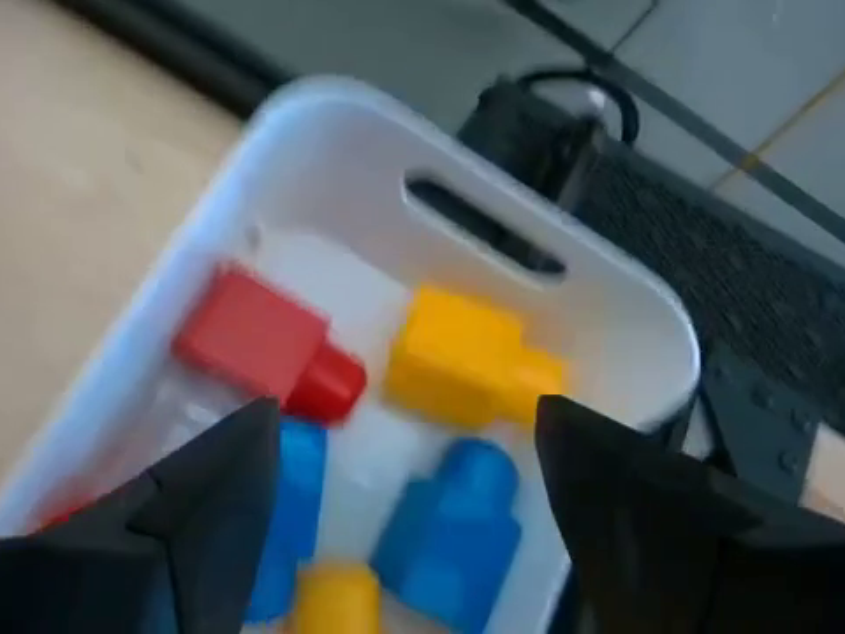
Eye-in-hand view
Q: If this photo were rotated a quarter turn clockwise, which part would the red block located at x=256, y=335 end up in, bottom or top?
A: top
Q: Suppose someone at the camera is told the red block located at x=256, y=335 is leftward of the yellow block located at x=465, y=360. Were they told the truth?
A: yes
